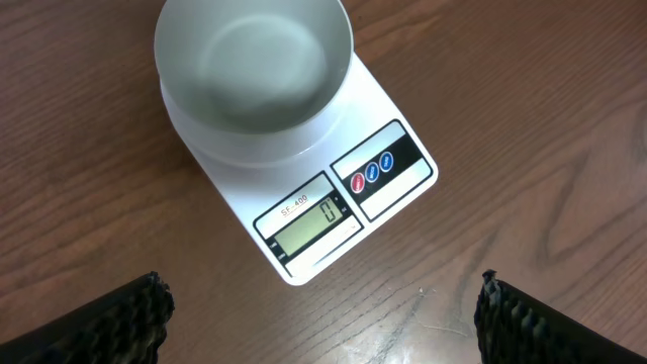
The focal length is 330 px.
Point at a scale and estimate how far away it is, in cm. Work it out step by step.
Position in the image: (310, 197)
Opposite edges: (222, 192), (377, 82)
Size in the image = sqrt((377 - 222)^2 + (192 - 82)^2) = 190 px
True size ≈ 14.9 cm
Distance = focal length * true size / size in the image = 330 * 14.9 / 190 = 25.9 cm
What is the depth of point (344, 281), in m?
0.263
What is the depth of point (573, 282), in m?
0.278
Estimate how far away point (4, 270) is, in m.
0.246
